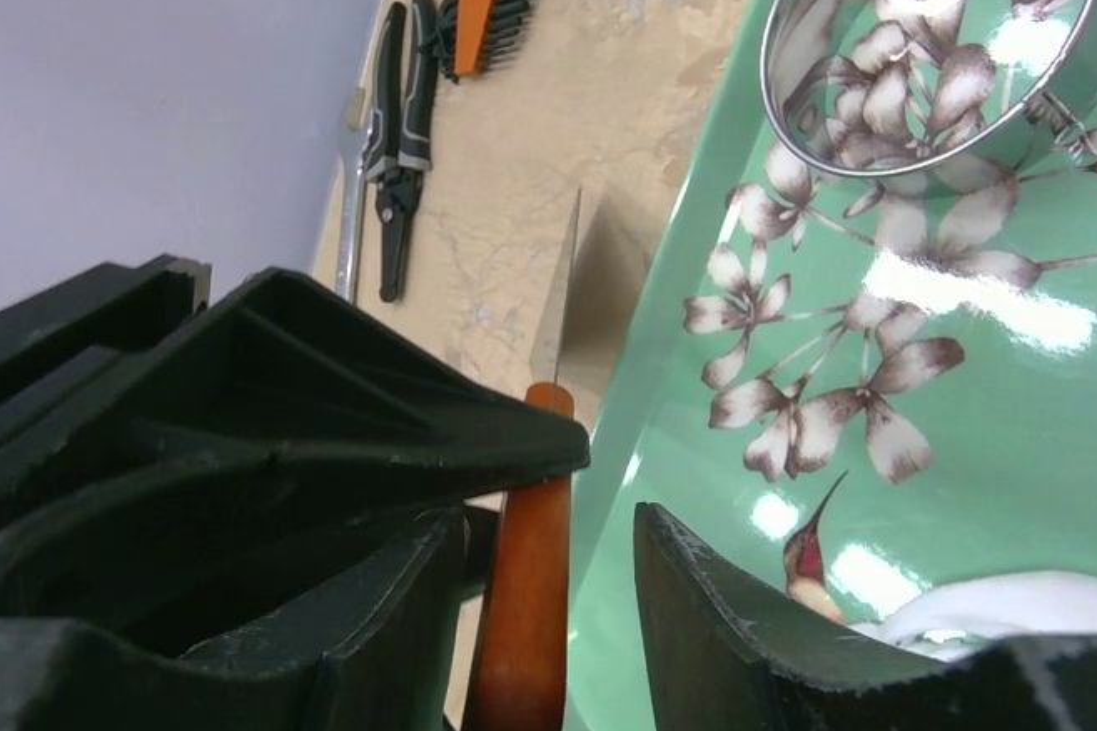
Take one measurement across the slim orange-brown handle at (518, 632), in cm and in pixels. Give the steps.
Actual size ≈ 1.4 cm
Endpoints: (480, 626), (566, 640)
Size in the image = √((566 - 480)² + (640 - 626)²) = 87 px
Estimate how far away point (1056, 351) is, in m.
0.18
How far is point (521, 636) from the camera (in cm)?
11.4
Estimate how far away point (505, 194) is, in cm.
35.3
